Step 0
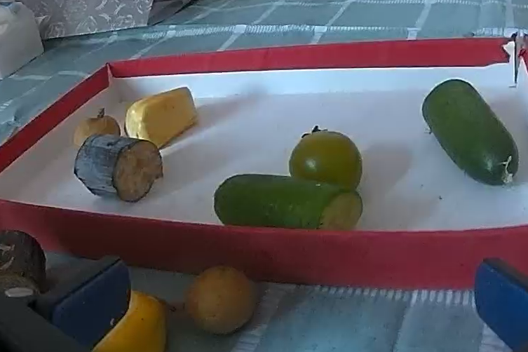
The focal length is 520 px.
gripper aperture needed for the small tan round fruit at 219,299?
2.7 cm

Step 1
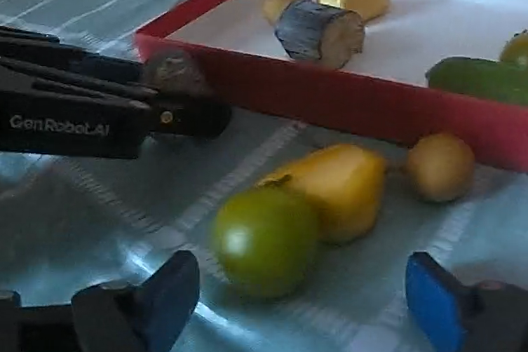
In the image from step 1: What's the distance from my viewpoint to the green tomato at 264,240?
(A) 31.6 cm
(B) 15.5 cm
(B) 15.5 cm

